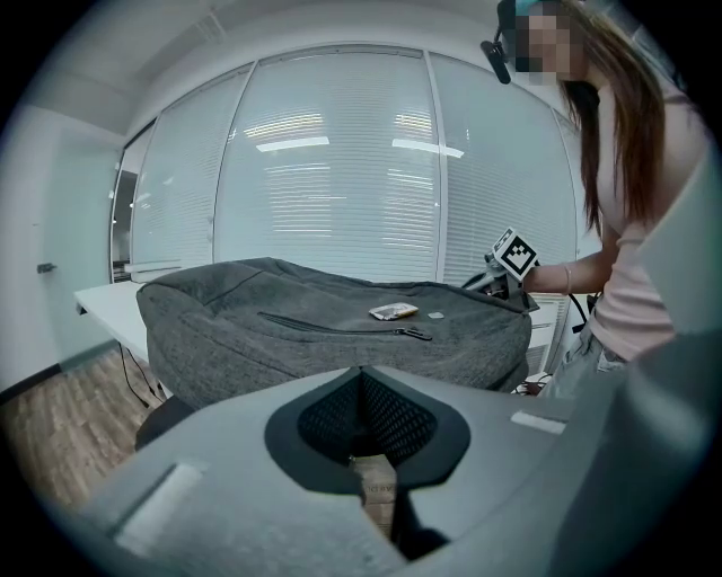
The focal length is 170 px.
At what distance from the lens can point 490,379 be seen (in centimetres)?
9.9

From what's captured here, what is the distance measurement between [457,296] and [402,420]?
0.909 feet

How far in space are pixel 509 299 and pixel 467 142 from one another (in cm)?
86.2

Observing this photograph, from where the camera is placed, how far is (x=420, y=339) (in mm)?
157

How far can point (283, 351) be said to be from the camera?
0.382 ft

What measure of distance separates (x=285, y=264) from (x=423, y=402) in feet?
1.171

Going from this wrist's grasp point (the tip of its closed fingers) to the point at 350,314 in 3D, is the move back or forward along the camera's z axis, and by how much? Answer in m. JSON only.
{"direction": "forward", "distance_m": 0.117}

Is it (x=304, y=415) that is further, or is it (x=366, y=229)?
(x=366, y=229)

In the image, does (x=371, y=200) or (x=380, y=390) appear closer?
(x=380, y=390)

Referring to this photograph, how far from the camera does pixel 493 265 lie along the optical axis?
288 millimetres

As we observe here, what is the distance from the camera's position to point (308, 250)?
71.8 cm

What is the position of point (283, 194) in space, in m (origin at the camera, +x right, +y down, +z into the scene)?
(-0.353, -0.415, 0.677)

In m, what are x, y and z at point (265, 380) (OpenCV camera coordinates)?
(-0.061, 0.060, 0.091)

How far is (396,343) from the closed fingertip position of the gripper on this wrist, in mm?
45

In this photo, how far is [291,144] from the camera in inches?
25.04

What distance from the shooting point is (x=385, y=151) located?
25.33 inches

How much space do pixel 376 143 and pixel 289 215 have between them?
1.685ft

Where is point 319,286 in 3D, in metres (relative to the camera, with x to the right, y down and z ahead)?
(-0.083, 0.002, 0.331)

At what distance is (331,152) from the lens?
2.119 ft

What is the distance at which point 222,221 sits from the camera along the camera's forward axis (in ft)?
2.267

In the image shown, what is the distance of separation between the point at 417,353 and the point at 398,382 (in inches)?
2.25

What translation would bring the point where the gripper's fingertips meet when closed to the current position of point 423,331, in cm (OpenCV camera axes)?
(6.0, -0.3, 6.8)

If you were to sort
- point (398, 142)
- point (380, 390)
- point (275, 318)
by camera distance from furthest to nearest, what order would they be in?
point (398, 142), point (275, 318), point (380, 390)

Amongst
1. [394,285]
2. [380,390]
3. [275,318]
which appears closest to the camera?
[380,390]

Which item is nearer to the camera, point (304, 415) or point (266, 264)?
point (304, 415)

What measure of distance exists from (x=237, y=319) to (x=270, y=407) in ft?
0.331

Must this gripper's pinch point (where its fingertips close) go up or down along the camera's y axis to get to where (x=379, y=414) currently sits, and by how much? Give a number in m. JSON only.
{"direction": "down", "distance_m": 0.024}
